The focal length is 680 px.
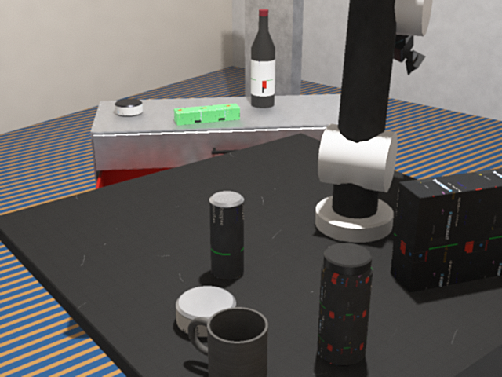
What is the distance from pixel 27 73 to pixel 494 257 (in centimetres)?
316.0

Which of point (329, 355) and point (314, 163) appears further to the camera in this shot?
point (314, 163)

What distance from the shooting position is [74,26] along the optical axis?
386.3 cm

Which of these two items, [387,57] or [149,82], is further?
[149,82]

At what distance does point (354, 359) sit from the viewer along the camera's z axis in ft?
2.897

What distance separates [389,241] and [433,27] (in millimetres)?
3076

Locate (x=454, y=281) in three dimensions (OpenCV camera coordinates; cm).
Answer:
(31.8, 14.5, 107.0)

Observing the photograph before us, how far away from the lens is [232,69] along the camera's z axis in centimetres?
495.4

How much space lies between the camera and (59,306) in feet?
7.173

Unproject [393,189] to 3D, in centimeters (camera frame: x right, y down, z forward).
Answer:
(29.2, 0.2, 140.2)

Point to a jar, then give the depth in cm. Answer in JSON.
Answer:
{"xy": [344, 303], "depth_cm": 84.5}

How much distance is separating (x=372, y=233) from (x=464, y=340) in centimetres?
29.0

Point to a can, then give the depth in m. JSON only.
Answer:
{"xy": [201, 306], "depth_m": 0.953}

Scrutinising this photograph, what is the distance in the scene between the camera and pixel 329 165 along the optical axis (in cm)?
116.6

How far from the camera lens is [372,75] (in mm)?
1118

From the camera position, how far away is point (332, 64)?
14.762ft

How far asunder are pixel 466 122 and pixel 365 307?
10.616 feet

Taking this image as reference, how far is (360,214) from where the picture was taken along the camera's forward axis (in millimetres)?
1199

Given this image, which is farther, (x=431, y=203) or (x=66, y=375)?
(x=66, y=375)
